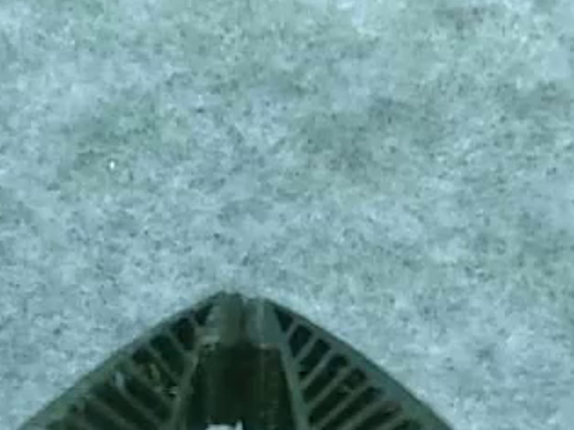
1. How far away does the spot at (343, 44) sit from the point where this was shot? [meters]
Maybe 0.148 m.
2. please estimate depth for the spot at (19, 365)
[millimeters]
143 mm.
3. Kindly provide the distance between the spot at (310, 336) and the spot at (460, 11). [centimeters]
approx 6.8 cm
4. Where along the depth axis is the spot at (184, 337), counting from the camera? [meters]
0.120 m.
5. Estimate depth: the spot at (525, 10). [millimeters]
Approximately 148 mm.
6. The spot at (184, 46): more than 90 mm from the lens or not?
Yes.
